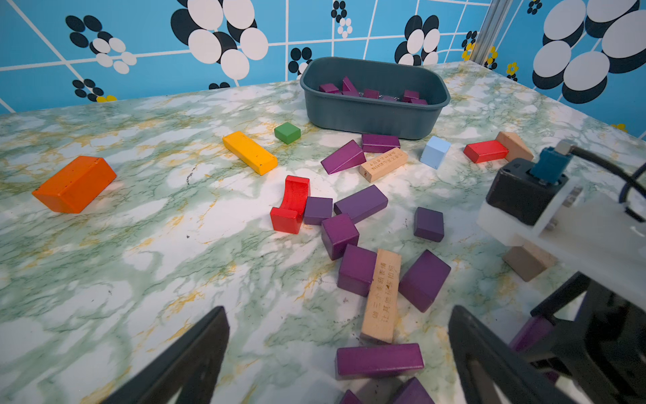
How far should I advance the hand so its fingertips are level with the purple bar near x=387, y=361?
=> roughly 0.027 meters
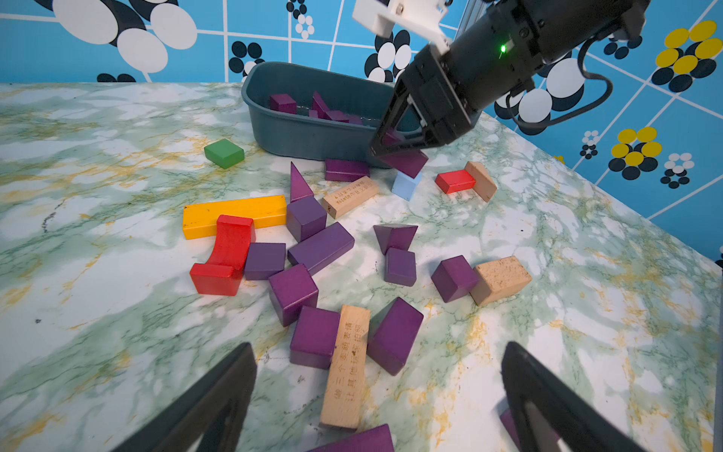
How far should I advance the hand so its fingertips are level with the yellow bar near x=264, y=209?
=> roughly 0.172 meters
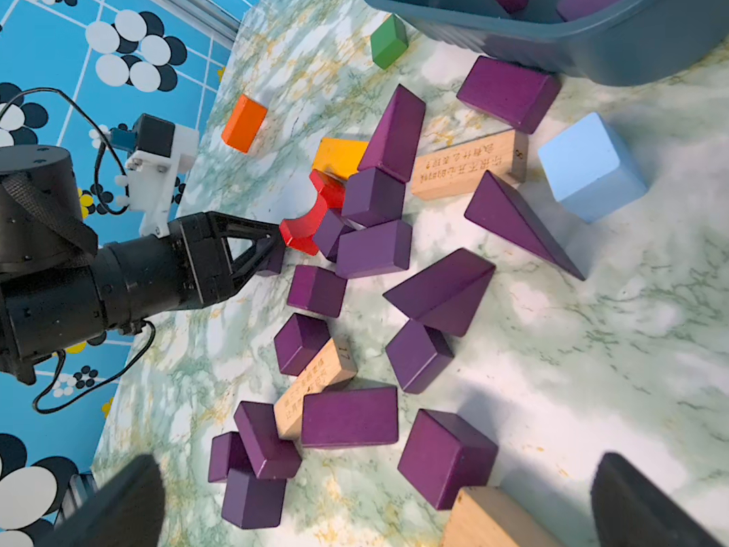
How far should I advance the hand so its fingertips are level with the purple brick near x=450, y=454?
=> roughly 0.071 meters
